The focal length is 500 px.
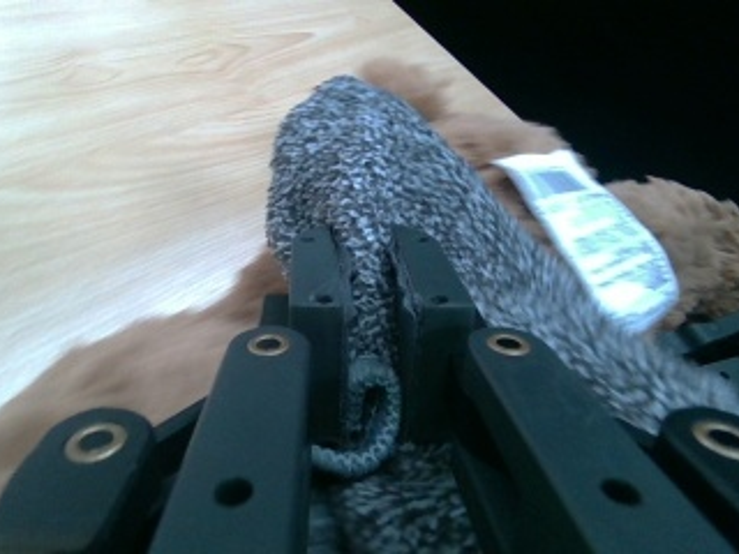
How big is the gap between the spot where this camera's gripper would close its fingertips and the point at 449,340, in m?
0.032

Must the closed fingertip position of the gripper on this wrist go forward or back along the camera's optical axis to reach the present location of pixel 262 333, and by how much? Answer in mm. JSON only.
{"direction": "back", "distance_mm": 29}

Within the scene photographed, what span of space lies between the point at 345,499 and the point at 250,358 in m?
0.036

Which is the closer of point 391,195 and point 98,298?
point 391,195

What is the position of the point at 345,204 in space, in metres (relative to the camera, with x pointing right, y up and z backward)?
(-0.006, 0.016, -0.113)

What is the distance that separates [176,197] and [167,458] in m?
0.194

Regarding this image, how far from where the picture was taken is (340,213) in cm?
11.2

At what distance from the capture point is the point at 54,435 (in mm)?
59

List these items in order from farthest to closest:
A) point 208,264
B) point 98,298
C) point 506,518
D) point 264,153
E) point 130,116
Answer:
point 264,153, point 130,116, point 208,264, point 98,298, point 506,518

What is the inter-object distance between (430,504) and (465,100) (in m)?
0.417

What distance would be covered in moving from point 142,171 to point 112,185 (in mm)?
18

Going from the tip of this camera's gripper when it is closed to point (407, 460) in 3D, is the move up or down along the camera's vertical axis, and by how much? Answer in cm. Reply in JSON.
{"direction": "down", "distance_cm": 3.9}

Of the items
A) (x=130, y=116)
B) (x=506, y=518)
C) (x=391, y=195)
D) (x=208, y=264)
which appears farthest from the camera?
(x=130, y=116)

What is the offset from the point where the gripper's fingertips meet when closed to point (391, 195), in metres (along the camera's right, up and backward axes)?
(0.010, 0.016, -0.020)

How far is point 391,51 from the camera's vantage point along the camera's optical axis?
43.4 cm

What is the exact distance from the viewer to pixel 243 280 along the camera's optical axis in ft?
0.754

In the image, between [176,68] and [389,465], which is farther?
[176,68]

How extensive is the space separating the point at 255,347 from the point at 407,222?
6.2cm

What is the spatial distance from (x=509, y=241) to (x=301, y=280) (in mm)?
72

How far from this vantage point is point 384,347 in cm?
9.9

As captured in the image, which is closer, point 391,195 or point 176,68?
point 391,195

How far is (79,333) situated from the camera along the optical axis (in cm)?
18.0

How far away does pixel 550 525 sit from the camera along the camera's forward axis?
53 mm

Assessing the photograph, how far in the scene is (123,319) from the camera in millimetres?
191

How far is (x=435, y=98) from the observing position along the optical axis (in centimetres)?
42.6

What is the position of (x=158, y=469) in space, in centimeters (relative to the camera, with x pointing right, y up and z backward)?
(-2.7, -2.5, -6.2)

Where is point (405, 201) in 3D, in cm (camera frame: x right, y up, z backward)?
(0.9, 1.9, -13.0)
